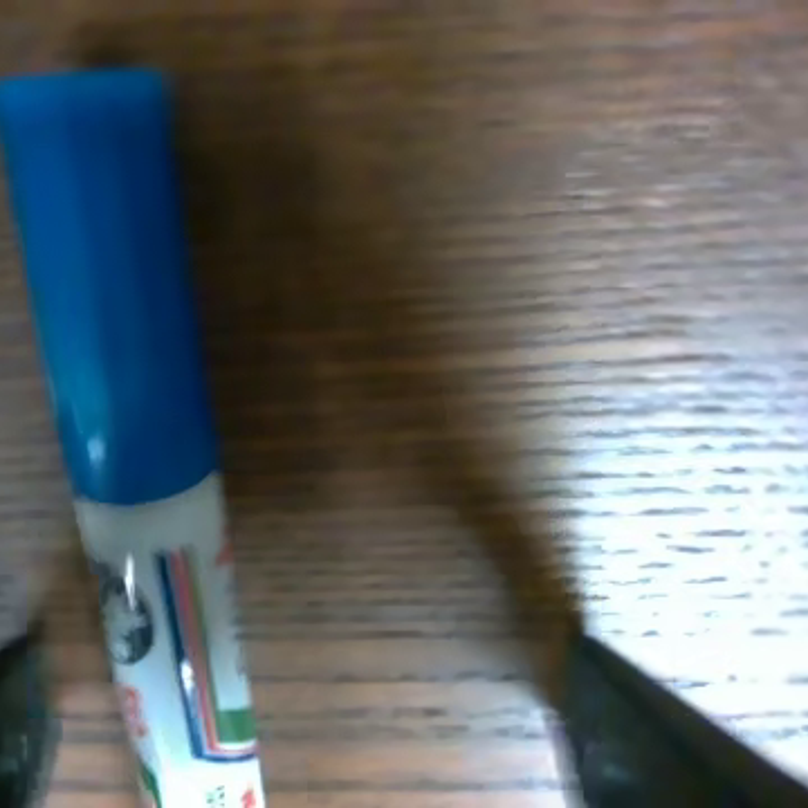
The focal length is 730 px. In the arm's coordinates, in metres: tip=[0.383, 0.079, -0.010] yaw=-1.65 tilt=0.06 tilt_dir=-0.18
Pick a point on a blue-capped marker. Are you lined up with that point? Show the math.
Blue-capped marker: pixel (81, 122)
Where the gripper would land: (306, 656)
Gap right in the image: about -0.017 m
Gap up in the image: about 0.067 m
Image right, in the arm's axes = (cos(yaw), sin(yaw)) = (cos(-1.65), sin(-1.65)) = (-0.079, -0.997)
Image up, in the arm's axes = (-sin(yaw), cos(yaw)) = (0.997, -0.079)
Move = gap right * image right + gap up * image up = -0.017 * (-0.079, -0.997) + 0.067 * (0.997, -0.079) = (0.068, 0.012) m
Target = tip + move = (0.383, 0.079) + (0.068, 0.012) = (0.451, 0.091) m
Length of the move = sqrt(0.068^2 + 0.012^2) = 0.069 m
Lined up (within 0.02 m)? 0.069 >= 0.02, so no
